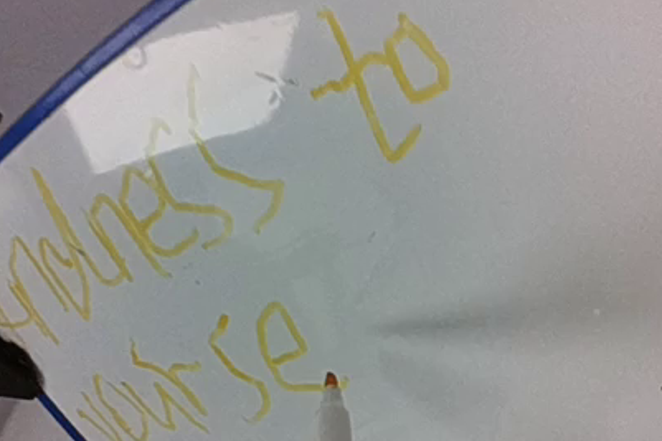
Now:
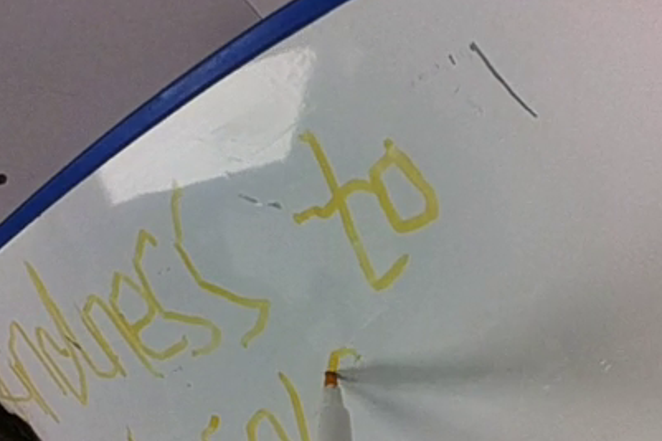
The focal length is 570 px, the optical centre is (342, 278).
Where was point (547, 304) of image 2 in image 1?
[554, 171]
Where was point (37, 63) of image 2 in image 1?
[6, 33]
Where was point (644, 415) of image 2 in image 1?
[650, 287]
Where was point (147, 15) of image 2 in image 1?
out of view
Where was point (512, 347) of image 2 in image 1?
[523, 217]
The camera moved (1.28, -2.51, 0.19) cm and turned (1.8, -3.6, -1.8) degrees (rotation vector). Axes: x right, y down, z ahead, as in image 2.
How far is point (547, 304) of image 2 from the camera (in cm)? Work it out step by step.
In image 1: (554, 171)
Lens distortion: too large to triangulate
Estimated depth: about 12.1 cm
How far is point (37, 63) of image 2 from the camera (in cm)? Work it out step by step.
In image 1: (6, 33)
Lens distortion: too large to triangulate
Estimated depth: about 55.2 cm
